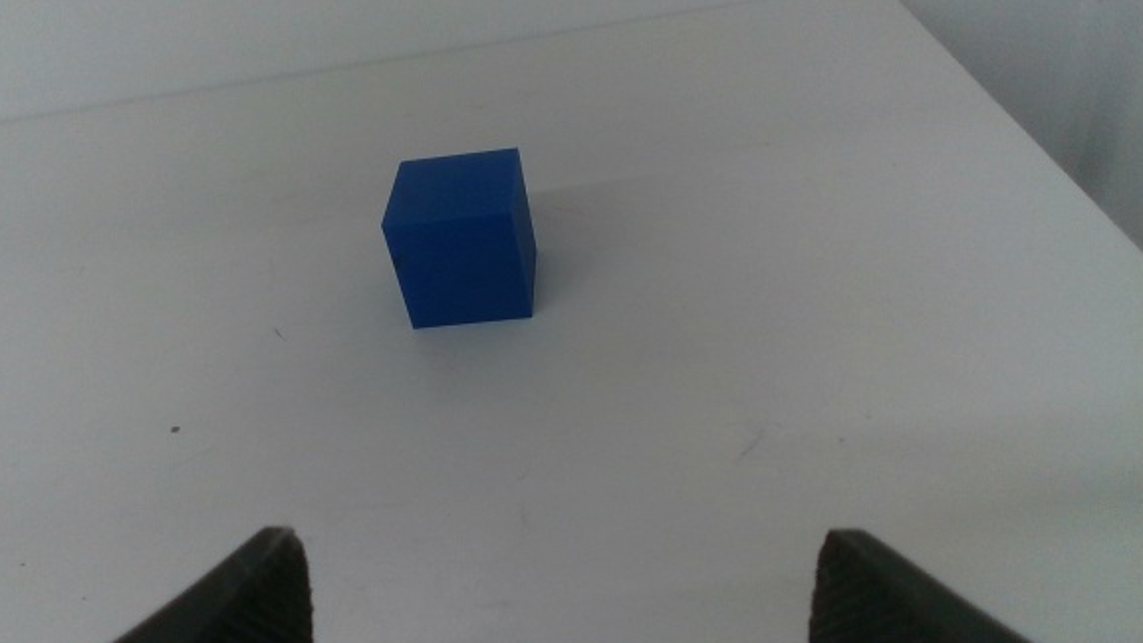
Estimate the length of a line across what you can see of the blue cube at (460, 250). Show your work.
True size ~ 6.8 cm
Opposite edges: (450, 158), (469, 321)
Apparent size = sqrt((469 - 450)**2 + (321 - 158)**2) = 164 px
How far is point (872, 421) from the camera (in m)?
0.286
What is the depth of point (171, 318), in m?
0.408
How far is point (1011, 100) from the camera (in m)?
0.625
